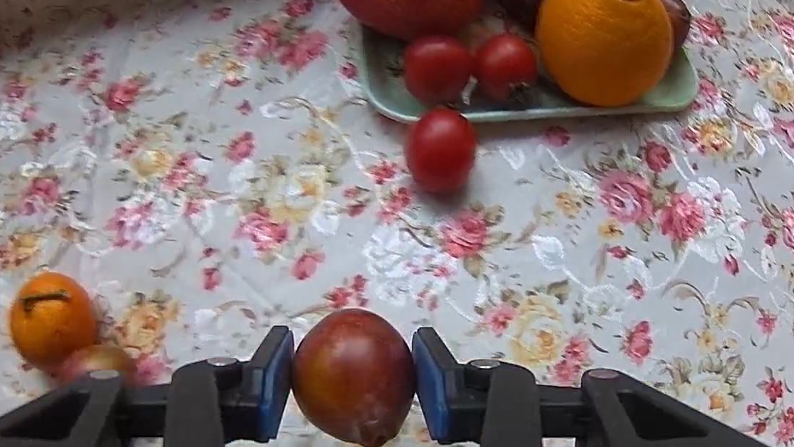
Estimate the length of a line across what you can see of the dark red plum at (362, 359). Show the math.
Real size ≈ 3.0 cm
Endpoints: (326, 433), (383, 318)
Apparent size = √((383 − 326)² + (433 − 318)²) = 128 px
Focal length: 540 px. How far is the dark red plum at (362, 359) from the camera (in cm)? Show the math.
Depth = focal length × real size / apparent size = 540 × 3.0 / 128 = 12.7 cm
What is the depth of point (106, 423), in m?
0.07
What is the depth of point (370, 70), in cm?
26.1
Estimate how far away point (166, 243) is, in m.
0.23
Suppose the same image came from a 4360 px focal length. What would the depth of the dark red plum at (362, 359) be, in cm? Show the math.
Depth = focal length × real size / apparent size = 4360 × 3.0 / 128 = 102.2 cm
